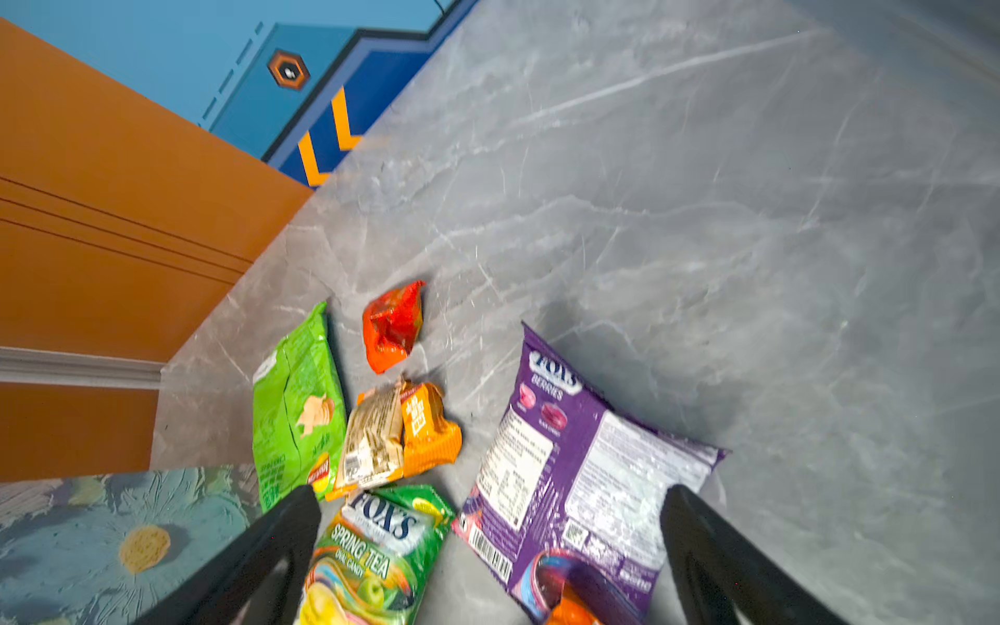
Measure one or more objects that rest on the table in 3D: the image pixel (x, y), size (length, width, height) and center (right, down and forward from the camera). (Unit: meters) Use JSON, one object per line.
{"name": "orange snack packet", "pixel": [430, 440], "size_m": [0.072, 0.057, 0.022], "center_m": [-0.057, 0.095, 0.305]}

